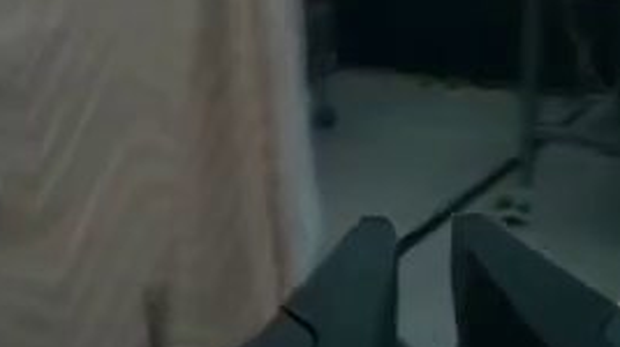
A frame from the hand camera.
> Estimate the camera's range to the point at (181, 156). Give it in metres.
1.214 metres, roughly.
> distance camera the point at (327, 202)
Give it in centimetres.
325.2 centimetres.
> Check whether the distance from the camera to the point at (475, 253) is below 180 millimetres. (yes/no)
Yes
